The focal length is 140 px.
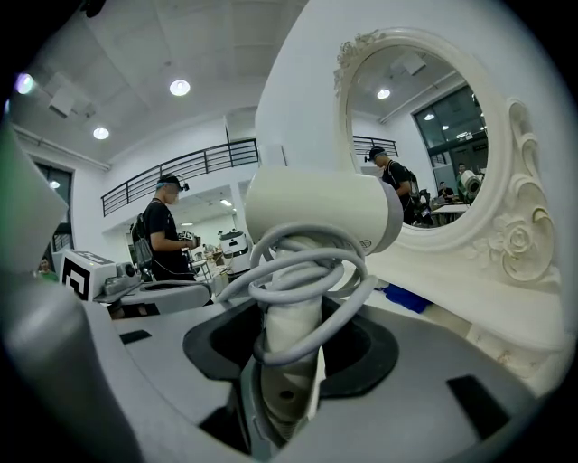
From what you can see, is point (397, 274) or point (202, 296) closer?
point (202, 296)

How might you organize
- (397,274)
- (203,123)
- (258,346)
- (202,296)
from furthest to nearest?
(203,123) > (397,274) > (202,296) > (258,346)

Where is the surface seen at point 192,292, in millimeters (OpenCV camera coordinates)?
(-116, 74, 134)

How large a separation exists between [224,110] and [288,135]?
4105 millimetres

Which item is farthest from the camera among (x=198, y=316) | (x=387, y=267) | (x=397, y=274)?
(x=387, y=267)

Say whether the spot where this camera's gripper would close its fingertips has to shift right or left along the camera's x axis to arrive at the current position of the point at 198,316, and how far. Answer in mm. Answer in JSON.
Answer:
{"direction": "left", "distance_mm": 45}

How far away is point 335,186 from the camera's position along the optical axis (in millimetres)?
101

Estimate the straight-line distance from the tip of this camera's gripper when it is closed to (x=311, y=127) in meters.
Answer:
0.879

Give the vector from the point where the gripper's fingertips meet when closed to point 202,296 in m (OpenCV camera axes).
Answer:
(-0.102, 0.030, 0.038)

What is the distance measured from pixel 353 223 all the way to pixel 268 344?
0.369 ft

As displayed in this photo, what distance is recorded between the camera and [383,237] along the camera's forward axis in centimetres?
10.1

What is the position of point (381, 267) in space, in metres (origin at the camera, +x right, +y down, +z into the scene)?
(0.288, 0.116, 0.374)

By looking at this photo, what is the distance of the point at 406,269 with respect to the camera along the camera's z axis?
30.6cm

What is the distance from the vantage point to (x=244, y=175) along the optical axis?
3.553m

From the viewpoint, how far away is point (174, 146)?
10.161ft

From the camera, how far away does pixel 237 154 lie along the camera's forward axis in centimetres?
346.8

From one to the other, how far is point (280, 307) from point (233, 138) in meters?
4.751

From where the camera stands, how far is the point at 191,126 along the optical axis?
315.8cm

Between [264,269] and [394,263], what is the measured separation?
44.6cm

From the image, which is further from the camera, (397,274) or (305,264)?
(397,274)

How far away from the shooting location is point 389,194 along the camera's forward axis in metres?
0.099

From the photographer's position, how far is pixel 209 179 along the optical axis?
10.995 feet

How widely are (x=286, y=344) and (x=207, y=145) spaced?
4843mm

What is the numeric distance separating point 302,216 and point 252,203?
0.130 feet

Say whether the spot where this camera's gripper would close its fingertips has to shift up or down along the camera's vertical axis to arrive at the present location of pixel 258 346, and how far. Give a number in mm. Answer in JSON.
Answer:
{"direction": "down", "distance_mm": 34}

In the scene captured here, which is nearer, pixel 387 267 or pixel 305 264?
pixel 305 264

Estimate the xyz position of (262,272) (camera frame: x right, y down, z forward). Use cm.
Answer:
(-1.8, 2.8, 8.8)
